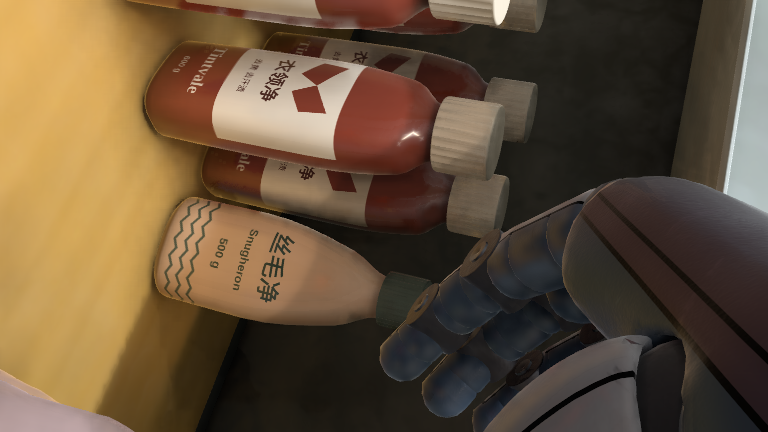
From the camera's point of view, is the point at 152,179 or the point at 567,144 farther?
the point at 567,144

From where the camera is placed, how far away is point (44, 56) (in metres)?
0.39

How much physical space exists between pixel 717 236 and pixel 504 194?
42.2 cm

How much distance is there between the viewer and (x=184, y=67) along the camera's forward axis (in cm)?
46.8

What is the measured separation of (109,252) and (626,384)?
44.6cm

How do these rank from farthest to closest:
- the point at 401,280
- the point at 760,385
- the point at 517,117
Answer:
1. the point at 517,117
2. the point at 401,280
3. the point at 760,385

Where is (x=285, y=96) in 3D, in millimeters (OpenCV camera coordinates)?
(-61, -74, 439)

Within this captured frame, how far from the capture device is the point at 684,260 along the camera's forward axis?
82 mm

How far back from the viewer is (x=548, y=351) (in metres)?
0.17

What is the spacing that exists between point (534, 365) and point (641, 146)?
0.56m

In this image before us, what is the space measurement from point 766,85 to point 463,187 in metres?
0.23

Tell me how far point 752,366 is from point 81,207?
1.420 feet

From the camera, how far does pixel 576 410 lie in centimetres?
7.5

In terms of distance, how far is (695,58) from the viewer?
2.090 feet

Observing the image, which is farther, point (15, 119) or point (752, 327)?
point (15, 119)

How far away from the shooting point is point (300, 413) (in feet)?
2.08

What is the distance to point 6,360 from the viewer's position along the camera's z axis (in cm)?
40.4

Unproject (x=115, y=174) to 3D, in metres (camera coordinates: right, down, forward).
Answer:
(-0.174, -0.027, 0.459)

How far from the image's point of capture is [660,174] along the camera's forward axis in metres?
0.66

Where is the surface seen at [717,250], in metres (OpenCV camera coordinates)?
(0.037, 0.004, 0.079)

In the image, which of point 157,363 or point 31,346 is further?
point 157,363

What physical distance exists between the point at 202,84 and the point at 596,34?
0.45 m

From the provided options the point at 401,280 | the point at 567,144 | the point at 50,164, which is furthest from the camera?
the point at 567,144
